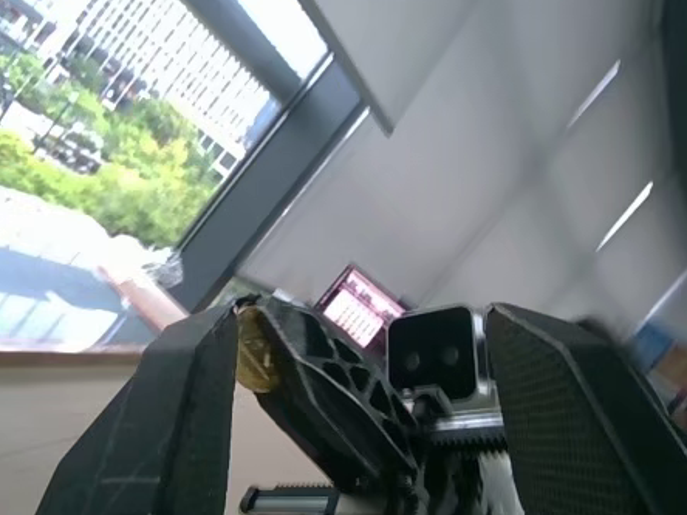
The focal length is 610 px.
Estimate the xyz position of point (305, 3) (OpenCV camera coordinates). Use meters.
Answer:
(-0.080, -0.536, 1.303)

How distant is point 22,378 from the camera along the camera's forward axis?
46.0cm

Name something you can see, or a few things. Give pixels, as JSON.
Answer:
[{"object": "small gold coin", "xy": [252, 351]}]

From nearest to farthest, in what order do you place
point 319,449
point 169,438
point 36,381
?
point 169,438 < point 319,449 < point 36,381

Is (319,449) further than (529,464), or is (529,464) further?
(319,449)

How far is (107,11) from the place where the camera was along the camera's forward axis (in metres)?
1.39

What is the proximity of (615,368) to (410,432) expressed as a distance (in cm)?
11.8

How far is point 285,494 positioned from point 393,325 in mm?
89

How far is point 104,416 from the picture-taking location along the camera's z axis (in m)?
0.07

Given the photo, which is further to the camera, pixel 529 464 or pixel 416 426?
pixel 416 426

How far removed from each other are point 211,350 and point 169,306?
31.62 inches

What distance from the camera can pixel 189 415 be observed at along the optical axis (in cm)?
6.7

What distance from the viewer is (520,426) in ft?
0.30

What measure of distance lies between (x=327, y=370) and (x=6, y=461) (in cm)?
31.2

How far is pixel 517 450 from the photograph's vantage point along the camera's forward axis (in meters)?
0.09

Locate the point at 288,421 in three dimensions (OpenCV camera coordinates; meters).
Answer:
(-0.014, 0.042, 0.153)

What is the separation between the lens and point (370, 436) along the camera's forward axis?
165 mm

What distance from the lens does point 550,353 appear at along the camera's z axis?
0.08m
